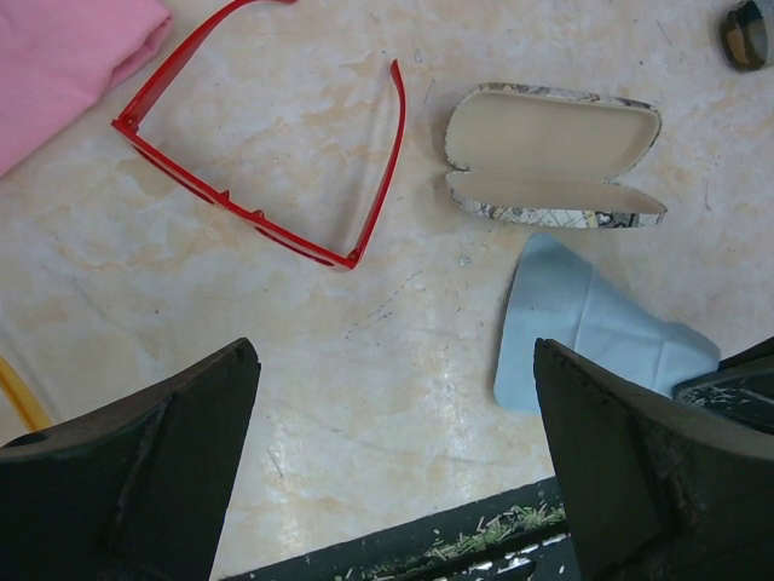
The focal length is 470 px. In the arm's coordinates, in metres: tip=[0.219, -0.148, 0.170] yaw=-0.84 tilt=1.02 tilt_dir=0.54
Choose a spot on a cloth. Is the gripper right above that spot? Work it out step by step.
Cloth: at (562, 301)
Going straight down, the gripper lands at: (327, 349)
Gap right in the image ≈ 0.151 m
Gap up in the image ≈ 0.031 m
Image right, in the arm's axes = (cos(yaw), sin(yaw)) = (cos(-0.84), sin(-0.84)) = (0.667, -0.745)
Image up, in the arm's axes = (-sin(yaw), cos(yaw)) = (0.745, 0.667)
Move = gap right * image right + gap up * image up = 0.151 * (0.667, -0.745) + 0.031 * (0.745, 0.667) = (0.124, -0.092) m
Target = tip + move = (0.219, -0.148) + (0.124, -0.092) = (0.343, -0.240) m
Length of the move = sqrt(0.124^2 + (-0.092)^2) = 0.154 m
Lined up (within 0.02 m)? 0.154 >= 0.02, so no
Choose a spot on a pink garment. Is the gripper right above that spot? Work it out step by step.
Pink garment: at (68, 51)
Going straight down, the gripper lands at: (327, 349)
Gap right in the image ≈ -0.142 m
Gap up in the image ≈ 0.157 m
Image right, in the arm's axes = (cos(yaw), sin(yaw)) = (cos(-0.84), sin(-0.84)) = (0.667, -0.745)
Image up, in the arm's axes = (-sin(yaw), cos(yaw)) = (0.745, 0.667)
Move = gap right * image right + gap up * image up = -0.142 * (0.667, -0.745) + 0.157 * (0.745, 0.667) = (0.022, 0.211) m
Target = tip + move = (0.219, -0.148) + (0.022, 0.211) = (0.241, 0.063) m
Length of the move = sqrt(0.022^2 + 0.211^2) = 0.212 m
Lined up (within 0.02 m)? 0.212 >= 0.02, so no
